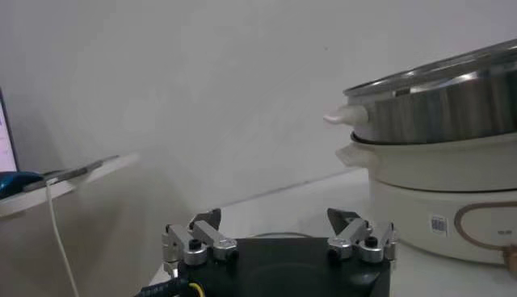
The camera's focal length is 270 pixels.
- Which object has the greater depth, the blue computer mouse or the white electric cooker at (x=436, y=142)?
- The blue computer mouse, it's more distant.
